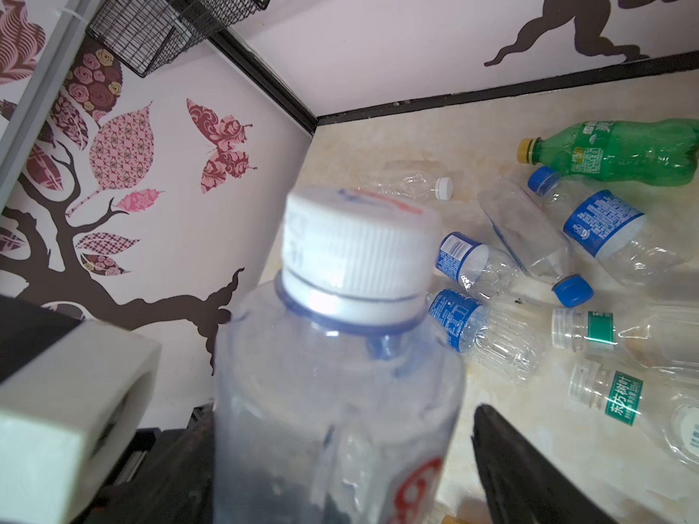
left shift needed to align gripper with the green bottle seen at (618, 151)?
No

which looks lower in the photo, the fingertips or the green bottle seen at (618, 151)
The fingertips

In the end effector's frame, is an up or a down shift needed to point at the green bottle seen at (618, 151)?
Up

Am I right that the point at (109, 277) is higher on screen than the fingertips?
Yes

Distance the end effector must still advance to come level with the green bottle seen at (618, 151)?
25.6 centimetres

